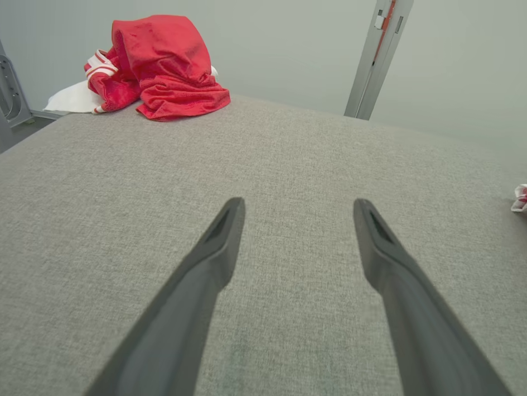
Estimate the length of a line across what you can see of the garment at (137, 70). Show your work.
Physical size ≈ 14.9 cm
Edges: (87, 79), (209, 59)
Apparent size = √((209 − 87)² + (79 − 59)²) = 124 px
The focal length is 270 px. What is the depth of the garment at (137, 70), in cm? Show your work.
Distance from the camera = focal length × physical size ÷ apparent size = 270 × 14.9 ÷ 124 = 32.4 cm
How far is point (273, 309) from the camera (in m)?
0.17
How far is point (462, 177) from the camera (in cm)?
32.3
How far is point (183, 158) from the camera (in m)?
0.27
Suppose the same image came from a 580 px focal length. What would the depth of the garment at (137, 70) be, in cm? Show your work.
Distance from the camera = focal length × physical size ÷ apparent size = 580 × 14.9 ÷ 124 = 69.7 cm
